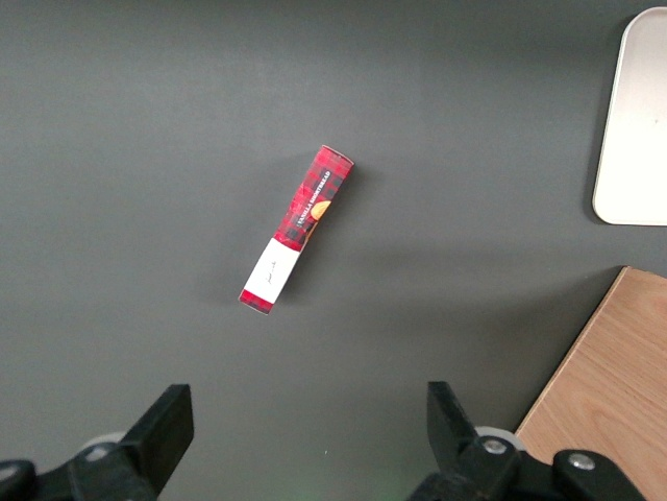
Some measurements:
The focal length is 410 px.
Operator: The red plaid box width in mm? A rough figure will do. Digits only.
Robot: 37
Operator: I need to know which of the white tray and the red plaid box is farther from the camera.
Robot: white tray
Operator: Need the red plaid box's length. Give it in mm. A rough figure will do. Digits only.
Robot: 217
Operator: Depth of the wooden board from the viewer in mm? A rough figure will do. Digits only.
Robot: 522
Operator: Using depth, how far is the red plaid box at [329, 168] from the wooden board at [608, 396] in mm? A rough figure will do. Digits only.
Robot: 461
